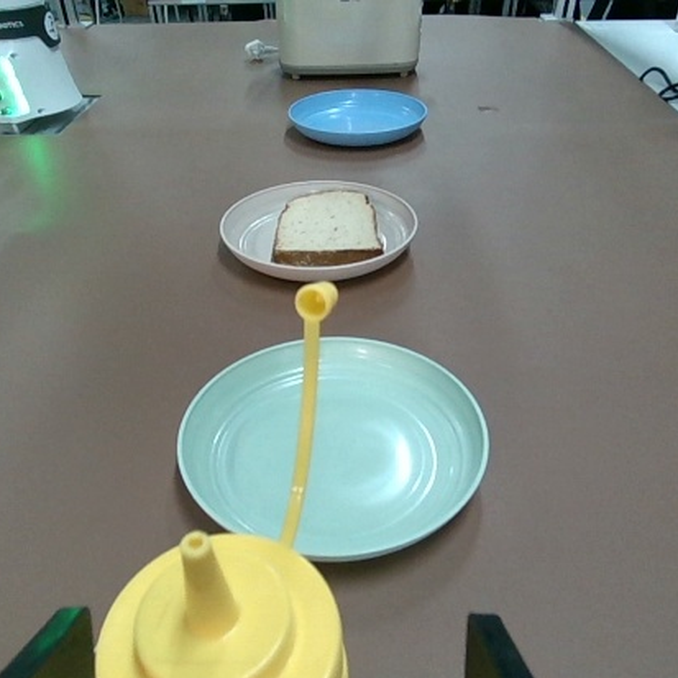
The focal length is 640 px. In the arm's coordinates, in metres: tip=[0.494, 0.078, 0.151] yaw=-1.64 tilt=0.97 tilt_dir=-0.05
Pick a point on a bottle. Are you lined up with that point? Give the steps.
Bottle: pixel (222, 672)
Going straight down, the gripper lands at: (285, 628)
Error right in the image ≈ -0.012 m
Error up in the image ≈ -0.018 m
Image right, in the arm's axes = (cos(yaw), sin(yaw)) = (cos(-1.64), sin(-1.64)) = (-0.069, -0.998)
Image up, in the arm's axes = (-sin(yaw), cos(yaw)) = (0.998, -0.069)
Move = error right · image right + error up · image up = -0.012 · (-0.069, -0.998) + (-0.018) · (0.998, -0.069) = (-0.017, 0.013) m
Goal = tip + move = (0.494, 0.078) + (-0.017, 0.013) = (0.477, 0.091) m
Distance to move = √((-0.017)² + 0.013²) = 0.021 m
Lined up (within 0.02 m)? 0.021 ≥ 0.02, so no
